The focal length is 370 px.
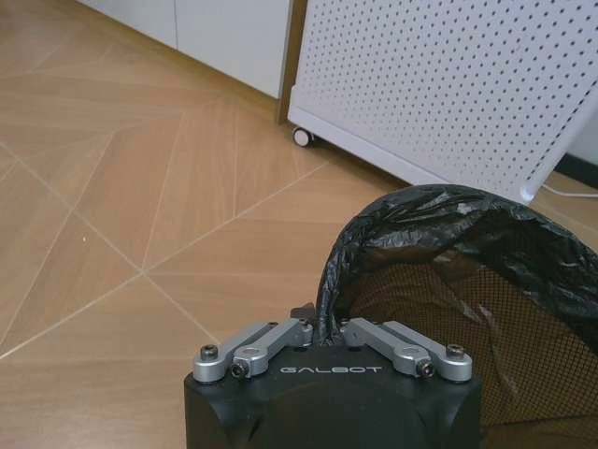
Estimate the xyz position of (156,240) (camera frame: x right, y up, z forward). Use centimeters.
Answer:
(-23.9, -1.8, 60.8)

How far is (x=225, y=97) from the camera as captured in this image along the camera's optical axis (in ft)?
3.460

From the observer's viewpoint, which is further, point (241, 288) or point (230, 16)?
point (230, 16)

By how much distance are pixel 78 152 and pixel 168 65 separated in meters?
0.550

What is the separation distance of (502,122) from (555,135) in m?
0.080

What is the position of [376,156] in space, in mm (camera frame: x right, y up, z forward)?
(162, 158, 791)

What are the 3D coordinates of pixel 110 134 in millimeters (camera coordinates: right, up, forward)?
(-431, 218, 828)

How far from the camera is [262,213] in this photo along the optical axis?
705 mm

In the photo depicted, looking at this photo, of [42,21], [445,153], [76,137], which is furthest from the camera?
[42,21]

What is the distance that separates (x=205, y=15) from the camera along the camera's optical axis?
944 millimetres

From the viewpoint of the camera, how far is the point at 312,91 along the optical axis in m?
0.812

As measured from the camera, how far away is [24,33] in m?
1.204

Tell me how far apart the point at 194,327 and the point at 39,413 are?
0.607 ft

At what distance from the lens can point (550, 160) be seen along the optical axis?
23.62 inches

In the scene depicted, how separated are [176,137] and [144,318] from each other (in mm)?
501

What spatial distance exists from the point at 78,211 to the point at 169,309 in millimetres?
272

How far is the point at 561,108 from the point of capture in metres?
0.553

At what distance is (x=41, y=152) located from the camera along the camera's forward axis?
0.739m

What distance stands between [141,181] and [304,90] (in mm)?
402

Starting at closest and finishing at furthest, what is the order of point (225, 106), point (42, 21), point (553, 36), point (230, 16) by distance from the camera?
point (553, 36), point (230, 16), point (225, 106), point (42, 21)

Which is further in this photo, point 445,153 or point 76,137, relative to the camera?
point 76,137

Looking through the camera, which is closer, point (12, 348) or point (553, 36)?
point (12, 348)

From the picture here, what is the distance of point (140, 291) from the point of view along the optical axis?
528 millimetres
